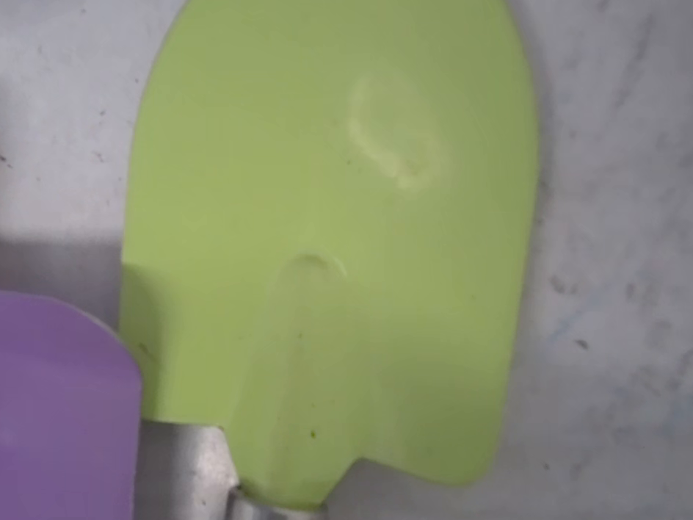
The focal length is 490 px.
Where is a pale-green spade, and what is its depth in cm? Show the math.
Location: (326, 203)
Edges: (121, 306), (512, 344)
Apparent size = sqrt((512 - 121)**2 + (344 - 306)**2) = 393 px
Actual size ~ 7.0 cm
Distance = focal length * actual size / apparent size = 490 * 7.0 / 393 = 8.7 cm
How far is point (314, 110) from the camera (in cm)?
8.5
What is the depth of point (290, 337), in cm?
8.8
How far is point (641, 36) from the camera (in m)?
0.080
